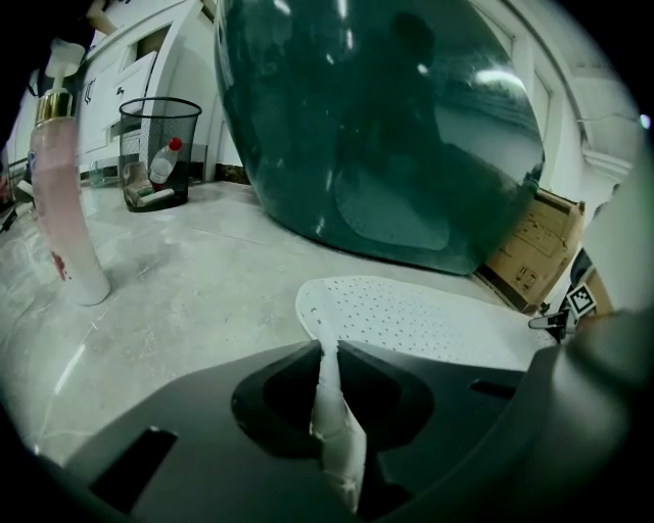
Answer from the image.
Pixel column 292, row 190 sits 0.262 meters from the camera.
Pixel column 323, row 183 sits 0.235 meters from the camera.
Pixel column 354, row 238 sits 0.300 meters from the camera.
Pixel column 269, row 293 sits 0.184 meters from the camera.
Pixel column 380, row 271 sits 0.312 meters from the camera.
Pixel column 373, row 375 sits 0.068 meters from the camera.
